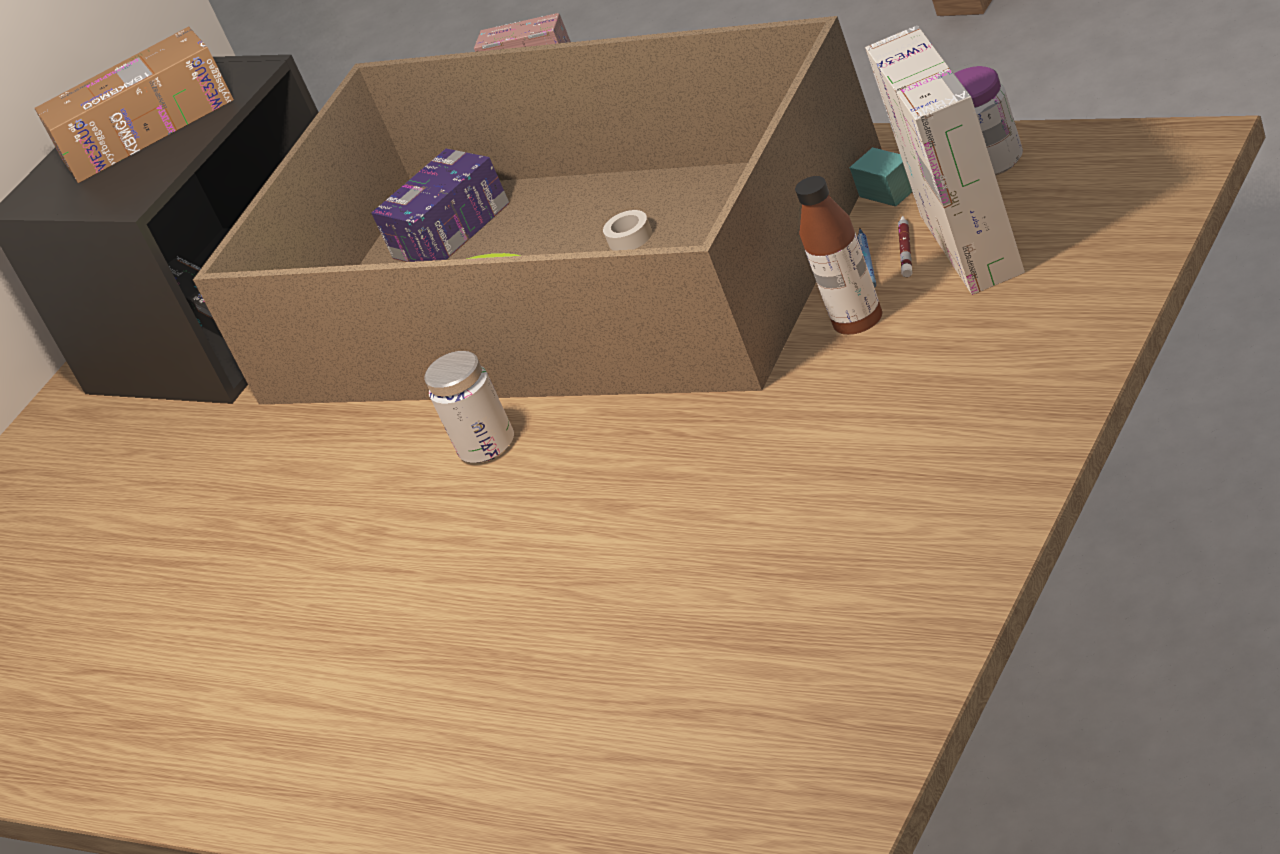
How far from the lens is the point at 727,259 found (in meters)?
2.576

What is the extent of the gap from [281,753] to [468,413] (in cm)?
40.2

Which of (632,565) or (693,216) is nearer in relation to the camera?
(632,565)

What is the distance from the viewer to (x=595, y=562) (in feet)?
8.243

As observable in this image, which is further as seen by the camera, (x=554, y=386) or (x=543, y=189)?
(x=543, y=189)

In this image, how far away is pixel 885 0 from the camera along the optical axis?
445.9cm

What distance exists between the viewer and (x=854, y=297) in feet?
8.641

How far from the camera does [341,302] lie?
2.768 metres

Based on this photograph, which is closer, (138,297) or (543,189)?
(138,297)

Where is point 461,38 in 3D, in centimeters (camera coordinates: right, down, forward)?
(-31.9, -69.5, 486.5)

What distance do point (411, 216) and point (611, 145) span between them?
237 mm

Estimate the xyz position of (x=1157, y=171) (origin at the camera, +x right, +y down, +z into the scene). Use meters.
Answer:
(0.514, -0.254, 2.704)

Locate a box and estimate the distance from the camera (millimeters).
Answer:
(134, 104), 2904 millimeters

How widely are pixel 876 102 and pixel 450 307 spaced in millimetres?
1646

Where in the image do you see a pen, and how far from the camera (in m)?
(905, 247), 2.728 m

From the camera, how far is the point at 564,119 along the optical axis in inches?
119.11

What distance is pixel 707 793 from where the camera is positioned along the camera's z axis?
7.296 feet

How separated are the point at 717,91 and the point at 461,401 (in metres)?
0.504

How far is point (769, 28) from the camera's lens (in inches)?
111.79
